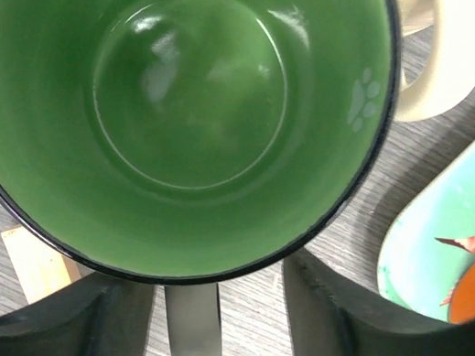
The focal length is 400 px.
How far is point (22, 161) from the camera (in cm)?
9.9
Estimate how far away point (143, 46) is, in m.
0.15
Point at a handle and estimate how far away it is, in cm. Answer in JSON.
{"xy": [191, 300], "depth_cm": 11.4}
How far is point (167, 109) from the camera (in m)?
0.16
